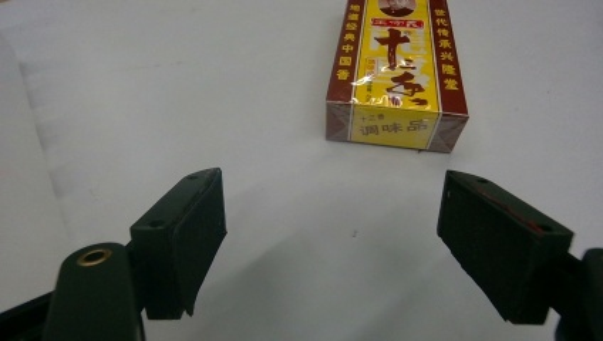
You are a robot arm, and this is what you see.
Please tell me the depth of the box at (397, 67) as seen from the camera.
0.142 m
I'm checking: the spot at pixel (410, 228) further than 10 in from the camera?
no
